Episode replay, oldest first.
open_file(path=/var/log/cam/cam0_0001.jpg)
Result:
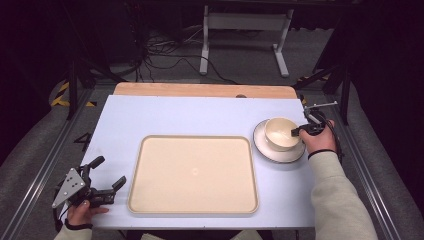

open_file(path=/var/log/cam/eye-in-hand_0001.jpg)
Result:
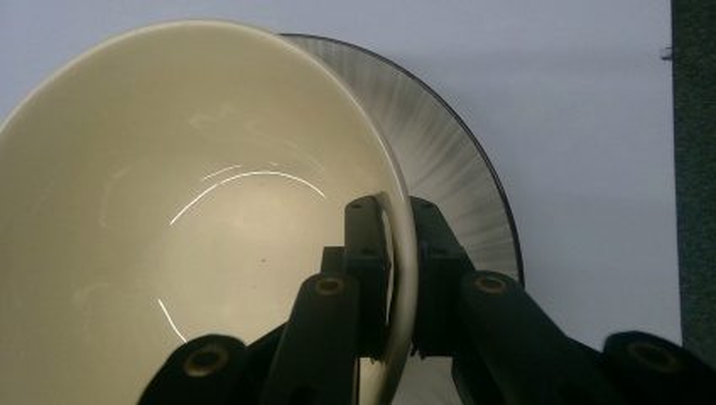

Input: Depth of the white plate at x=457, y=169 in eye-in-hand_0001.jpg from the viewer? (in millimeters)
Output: 126
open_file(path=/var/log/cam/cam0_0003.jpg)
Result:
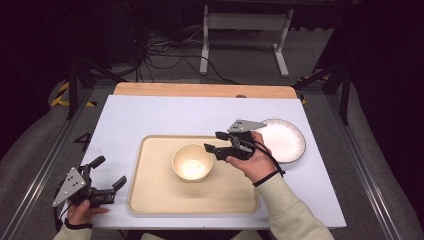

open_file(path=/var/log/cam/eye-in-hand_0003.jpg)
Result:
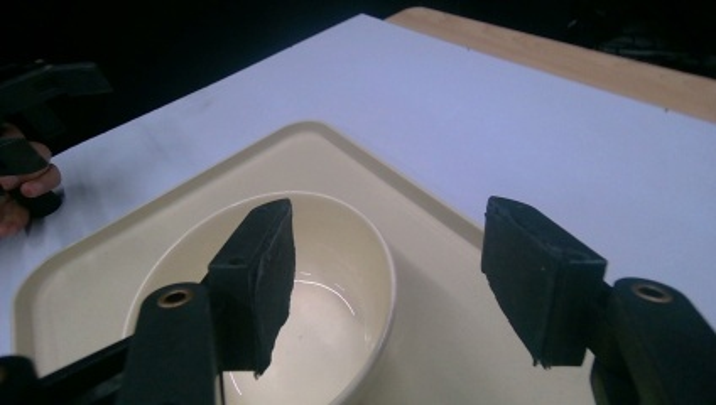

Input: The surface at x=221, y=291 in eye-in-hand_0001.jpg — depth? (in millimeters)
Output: 135
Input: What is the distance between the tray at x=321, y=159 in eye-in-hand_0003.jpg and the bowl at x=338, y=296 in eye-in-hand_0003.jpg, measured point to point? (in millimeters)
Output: 135
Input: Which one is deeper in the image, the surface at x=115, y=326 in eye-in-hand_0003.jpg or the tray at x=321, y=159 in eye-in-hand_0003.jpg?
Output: tray at x=321, y=159 in eye-in-hand_0003.jpg
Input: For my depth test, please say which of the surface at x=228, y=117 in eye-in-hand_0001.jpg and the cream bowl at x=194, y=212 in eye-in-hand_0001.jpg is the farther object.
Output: cream bowl at x=194, y=212 in eye-in-hand_0001.jpg
